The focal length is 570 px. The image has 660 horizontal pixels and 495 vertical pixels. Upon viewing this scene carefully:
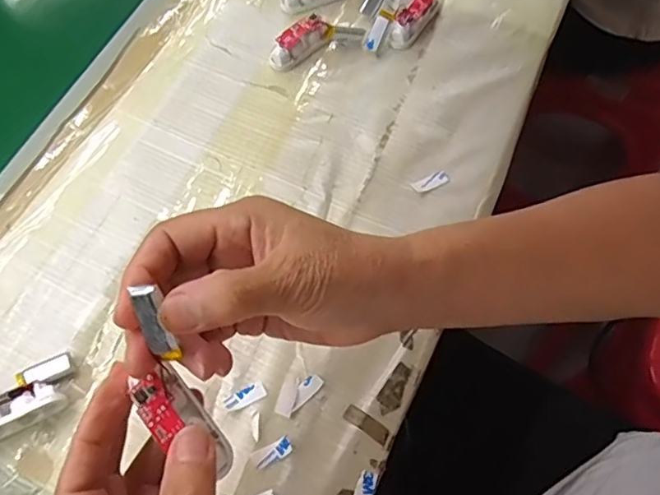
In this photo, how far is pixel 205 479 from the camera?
0.22 metres

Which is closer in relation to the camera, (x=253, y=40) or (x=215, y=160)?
(x=215, y=160)

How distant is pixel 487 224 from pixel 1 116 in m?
1.28

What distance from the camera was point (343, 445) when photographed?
0.34 meters

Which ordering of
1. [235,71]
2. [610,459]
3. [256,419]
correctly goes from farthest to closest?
[235,71], [610,459], [256,419]

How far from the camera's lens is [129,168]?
0.43 m

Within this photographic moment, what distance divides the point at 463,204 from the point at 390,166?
0.196 feet

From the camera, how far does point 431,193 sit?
41.6 centimetres

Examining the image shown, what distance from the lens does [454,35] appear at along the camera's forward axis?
0.48m

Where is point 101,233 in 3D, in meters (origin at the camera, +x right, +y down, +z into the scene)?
(-0.163, -0.010, 0.401)

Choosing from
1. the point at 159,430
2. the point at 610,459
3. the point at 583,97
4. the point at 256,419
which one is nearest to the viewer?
the point at 159,430

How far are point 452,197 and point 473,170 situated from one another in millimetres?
29

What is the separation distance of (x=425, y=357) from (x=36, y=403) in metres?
0.24

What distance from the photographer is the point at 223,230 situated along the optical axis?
25.4cm

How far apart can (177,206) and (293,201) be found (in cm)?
8.5

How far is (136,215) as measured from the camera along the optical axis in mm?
407

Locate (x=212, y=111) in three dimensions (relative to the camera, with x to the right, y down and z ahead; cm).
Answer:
(-9.4, -10.8, 45.0)

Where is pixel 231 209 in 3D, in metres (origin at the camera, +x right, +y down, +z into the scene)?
(-0.045, -0.017, 0.258)

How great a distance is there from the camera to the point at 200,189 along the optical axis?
0.42 m

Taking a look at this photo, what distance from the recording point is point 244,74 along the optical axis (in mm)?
468

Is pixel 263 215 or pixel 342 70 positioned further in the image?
pixel 342 70

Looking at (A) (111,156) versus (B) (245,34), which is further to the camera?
(B) (245,34)

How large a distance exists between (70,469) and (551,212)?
257 millimetres
